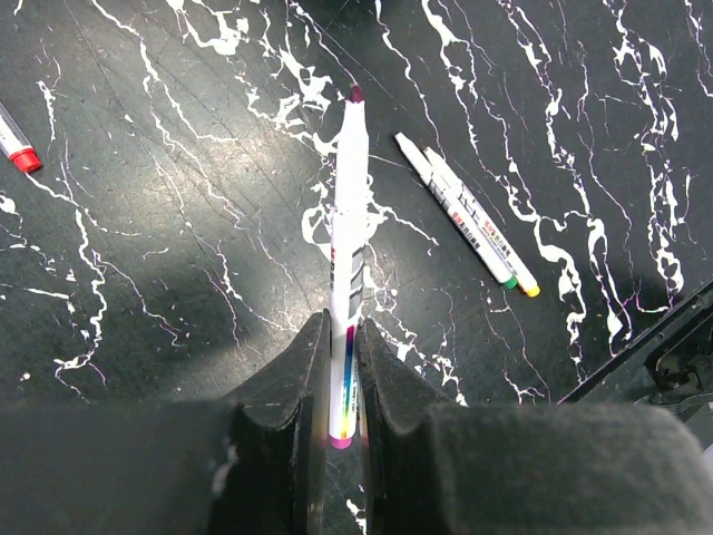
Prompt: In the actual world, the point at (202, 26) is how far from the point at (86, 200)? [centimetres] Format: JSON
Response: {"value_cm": 10.8}

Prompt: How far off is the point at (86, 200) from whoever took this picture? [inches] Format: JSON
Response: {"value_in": 8.4}

